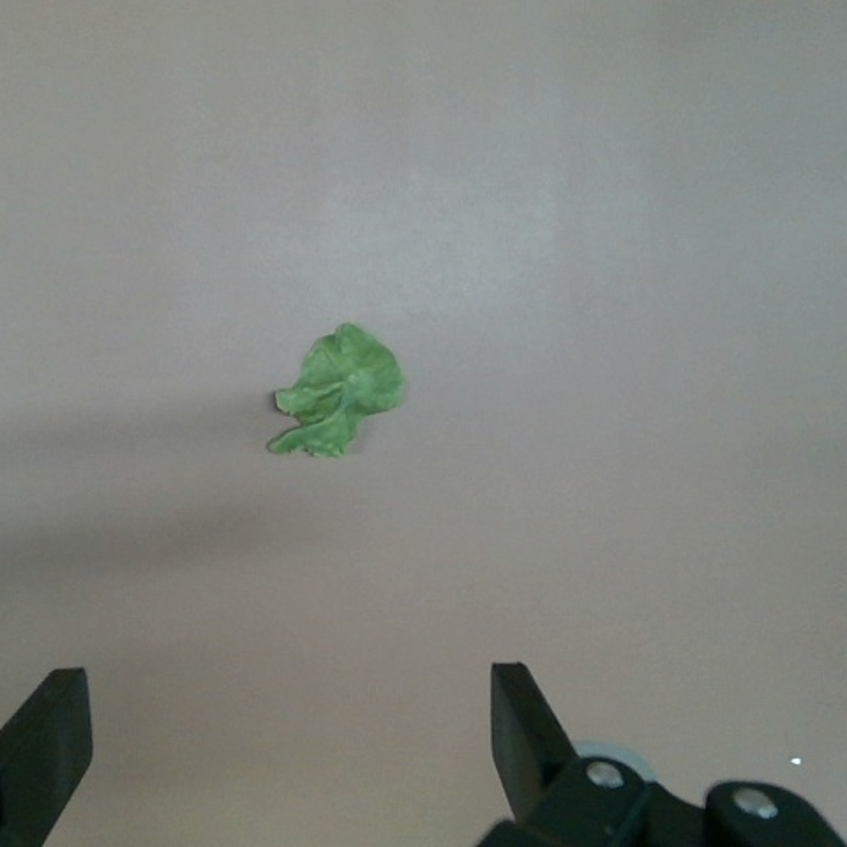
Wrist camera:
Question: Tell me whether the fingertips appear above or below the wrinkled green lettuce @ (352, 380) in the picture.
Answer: Below.

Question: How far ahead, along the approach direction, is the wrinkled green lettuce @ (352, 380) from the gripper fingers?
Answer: Roughly 434 mm.

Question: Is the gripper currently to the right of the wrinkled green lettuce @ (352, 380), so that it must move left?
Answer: No

